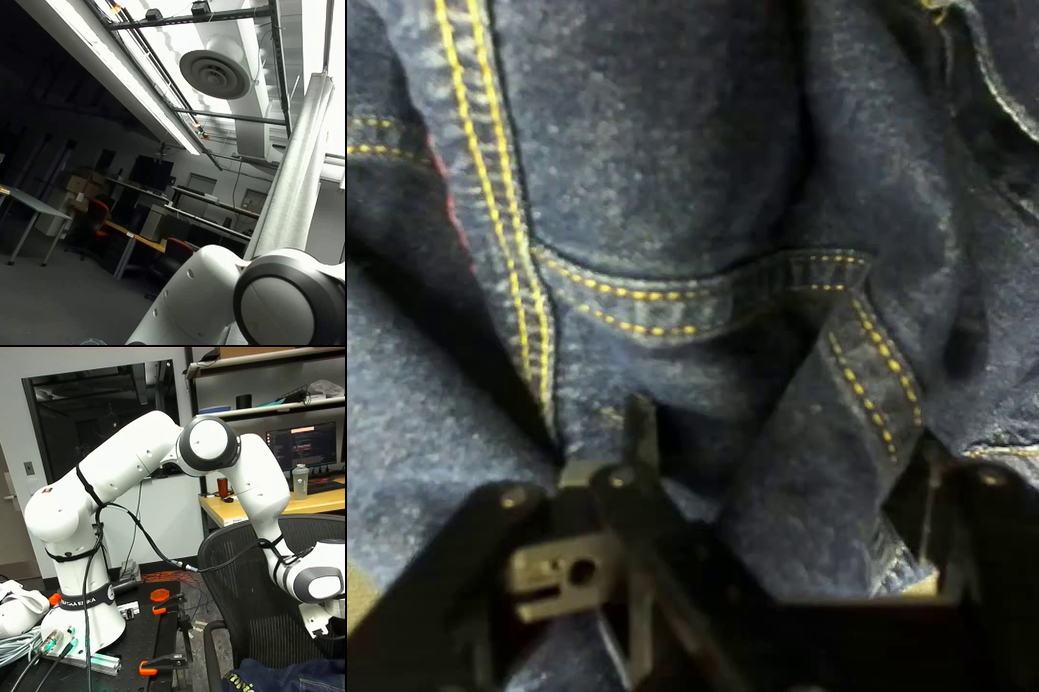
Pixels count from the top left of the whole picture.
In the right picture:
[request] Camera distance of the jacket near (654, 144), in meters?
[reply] 0.122 meters.
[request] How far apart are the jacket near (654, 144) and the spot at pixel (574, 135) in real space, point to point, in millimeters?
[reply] 14 millimeters.
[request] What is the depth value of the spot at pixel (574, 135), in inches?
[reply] 4.7 inches.
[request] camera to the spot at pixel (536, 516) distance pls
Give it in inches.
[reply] 4.4 inches.
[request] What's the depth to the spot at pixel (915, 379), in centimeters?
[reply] 14.2 centimeters.
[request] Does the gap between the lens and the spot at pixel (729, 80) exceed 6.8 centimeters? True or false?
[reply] True.
